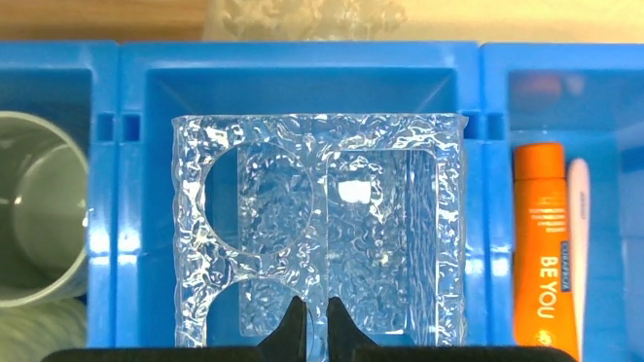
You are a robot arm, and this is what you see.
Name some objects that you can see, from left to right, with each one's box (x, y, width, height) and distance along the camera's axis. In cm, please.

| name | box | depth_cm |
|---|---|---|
| blue plastic bin | [107, 43, 384, 303] | 18.4 |
| orange toothpaste tube | [514, 143, 65, 218] | 26.4 |
| white toothbrush | [567, 159, 23, 203] | 27.8 |

